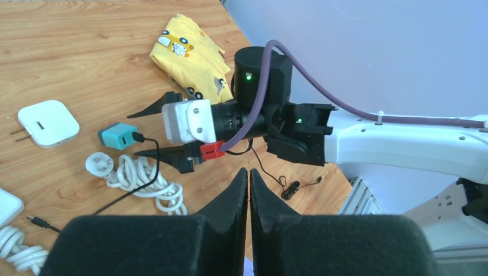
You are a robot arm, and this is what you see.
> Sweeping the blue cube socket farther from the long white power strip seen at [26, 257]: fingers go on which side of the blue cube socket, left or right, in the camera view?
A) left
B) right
A
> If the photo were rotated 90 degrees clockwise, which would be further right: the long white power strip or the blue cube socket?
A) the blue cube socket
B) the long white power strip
A
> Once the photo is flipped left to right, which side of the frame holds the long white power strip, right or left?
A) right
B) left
A
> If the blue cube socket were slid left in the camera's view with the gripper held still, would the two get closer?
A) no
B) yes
A
